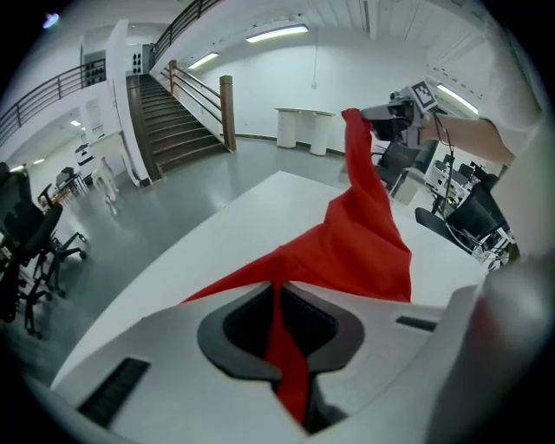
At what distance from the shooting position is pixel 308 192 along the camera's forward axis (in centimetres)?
23.7

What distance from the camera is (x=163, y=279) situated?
0.332ft

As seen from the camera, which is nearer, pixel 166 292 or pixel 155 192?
pixel 166 292

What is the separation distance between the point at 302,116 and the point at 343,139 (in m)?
0.93

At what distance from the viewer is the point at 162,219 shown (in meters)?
0.86

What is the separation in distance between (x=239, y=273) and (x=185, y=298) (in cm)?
5.7

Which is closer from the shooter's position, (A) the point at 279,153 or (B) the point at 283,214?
(B) the point at 283,214

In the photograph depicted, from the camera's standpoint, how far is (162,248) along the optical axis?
684 millimetres

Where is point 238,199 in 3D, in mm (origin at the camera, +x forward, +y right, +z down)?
(206, -61, -33)

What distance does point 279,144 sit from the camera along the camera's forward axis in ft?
8.04

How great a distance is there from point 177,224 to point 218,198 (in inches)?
16.25

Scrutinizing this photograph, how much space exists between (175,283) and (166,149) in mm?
2288

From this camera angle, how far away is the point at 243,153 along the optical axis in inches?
79.41

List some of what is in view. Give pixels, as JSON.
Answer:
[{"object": "red cloth", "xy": [280, 325]}, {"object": "sleeve", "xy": [368, 199]}]

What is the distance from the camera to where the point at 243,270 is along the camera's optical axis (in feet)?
0.37

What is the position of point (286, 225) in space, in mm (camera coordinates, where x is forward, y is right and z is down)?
(170, 14, 7)

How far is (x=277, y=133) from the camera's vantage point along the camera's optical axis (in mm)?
2358

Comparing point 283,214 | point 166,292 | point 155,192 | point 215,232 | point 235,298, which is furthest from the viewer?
point 155,192
